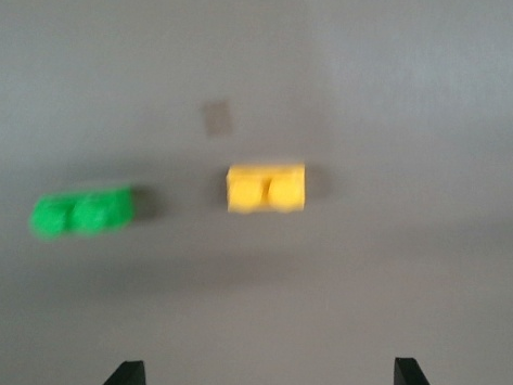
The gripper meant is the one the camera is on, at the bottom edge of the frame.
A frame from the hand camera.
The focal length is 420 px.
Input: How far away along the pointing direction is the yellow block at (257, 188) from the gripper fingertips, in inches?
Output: The yellow block at (257, 188) is 7 in ahead.
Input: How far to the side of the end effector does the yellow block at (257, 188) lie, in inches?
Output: I'd say 1 in left.
